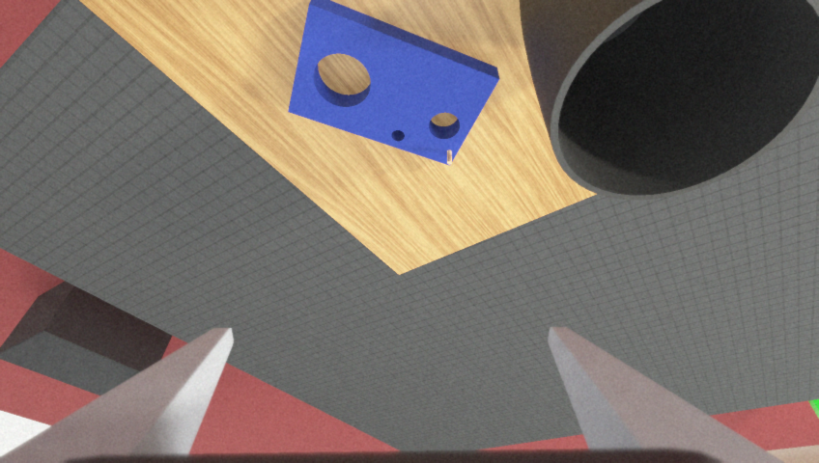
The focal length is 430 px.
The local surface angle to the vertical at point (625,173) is 0°.
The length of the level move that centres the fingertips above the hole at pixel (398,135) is 146 mm.
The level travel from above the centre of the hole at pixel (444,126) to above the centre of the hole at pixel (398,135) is 47 mm.
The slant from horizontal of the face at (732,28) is 88°.
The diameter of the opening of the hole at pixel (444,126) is 30 mm.
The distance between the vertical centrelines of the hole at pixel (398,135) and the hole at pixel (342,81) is 75 mm.
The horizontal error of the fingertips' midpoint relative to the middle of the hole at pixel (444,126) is 135 mm.
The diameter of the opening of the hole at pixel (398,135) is 13 mm.
